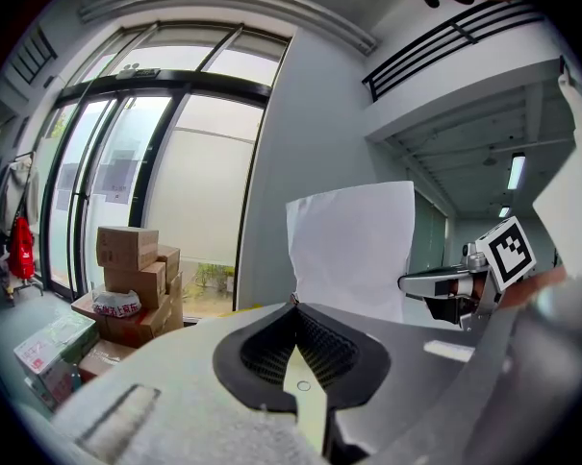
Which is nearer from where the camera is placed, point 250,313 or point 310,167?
point 250,313

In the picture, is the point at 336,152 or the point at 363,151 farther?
the point at 363,151

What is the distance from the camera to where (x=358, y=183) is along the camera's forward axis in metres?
1.426

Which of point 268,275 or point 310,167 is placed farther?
point 310,167

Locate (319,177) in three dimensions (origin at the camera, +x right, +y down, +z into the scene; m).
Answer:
(0.258, -0.495, 1.239)

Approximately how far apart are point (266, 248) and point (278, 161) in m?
0.689

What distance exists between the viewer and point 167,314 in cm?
57.0

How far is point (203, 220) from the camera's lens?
114.3 cm

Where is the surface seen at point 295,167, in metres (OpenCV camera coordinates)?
(0.040, -0.542, 1.150)

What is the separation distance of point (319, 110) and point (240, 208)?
1318 mm

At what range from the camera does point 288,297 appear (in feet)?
3.697

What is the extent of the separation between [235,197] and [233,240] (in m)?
0.388

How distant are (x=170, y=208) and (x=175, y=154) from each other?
517mm

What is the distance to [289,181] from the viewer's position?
1129 mm

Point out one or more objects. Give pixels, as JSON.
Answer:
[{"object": "sheet", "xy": [354, 241]}]

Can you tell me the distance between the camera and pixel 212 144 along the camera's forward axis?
115.2cm

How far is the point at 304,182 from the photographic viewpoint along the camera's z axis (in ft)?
3.870

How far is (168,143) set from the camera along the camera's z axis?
99.5 cm
